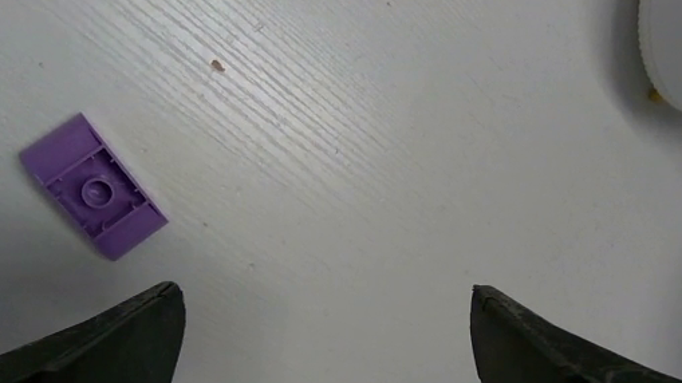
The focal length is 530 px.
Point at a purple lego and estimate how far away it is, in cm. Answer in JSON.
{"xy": [73, 164], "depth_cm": 22.3}
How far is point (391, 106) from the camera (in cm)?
30.3
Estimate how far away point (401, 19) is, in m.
0.29
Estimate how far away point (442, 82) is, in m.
0.31
